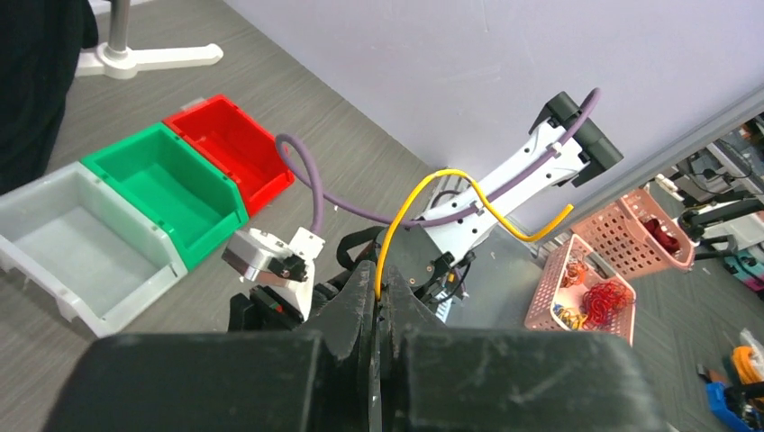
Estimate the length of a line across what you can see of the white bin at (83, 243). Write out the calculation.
True size ≈ 12.6 cm
Edges: (47, 291), (122, 199)
Size in the image = √((122 − 47)² + (291 − 199)²) = 119 px
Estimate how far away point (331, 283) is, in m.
0.414
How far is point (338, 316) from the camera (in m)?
0.087
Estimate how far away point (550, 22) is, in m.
0.695
